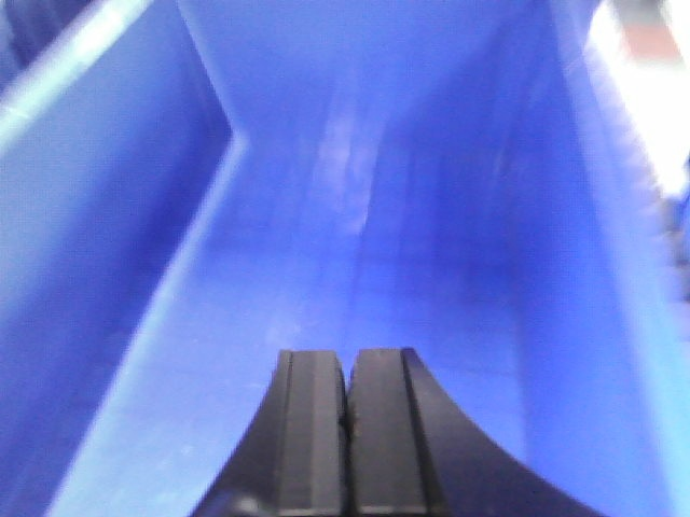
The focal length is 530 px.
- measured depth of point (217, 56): 21in
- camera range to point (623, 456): 8in
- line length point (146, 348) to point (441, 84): 14in
